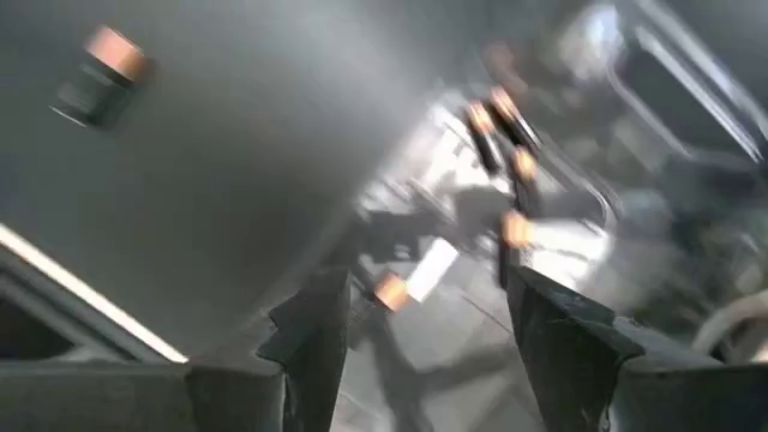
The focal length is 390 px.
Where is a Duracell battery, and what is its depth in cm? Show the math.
Pixel: (91, 94)
Edges: (75, 120), (126, 39)
Apparent size = √((126 − 75)² + (120 − 39)²) = 96 px
Physical size ≈ 5.1 cm
Depth = focal length × physical size ÷ apparent size = 390 × 5.1 ÷ 96 = 20.7 cm
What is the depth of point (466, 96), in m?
0.235
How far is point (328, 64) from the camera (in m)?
0.223
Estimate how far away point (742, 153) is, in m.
0.265
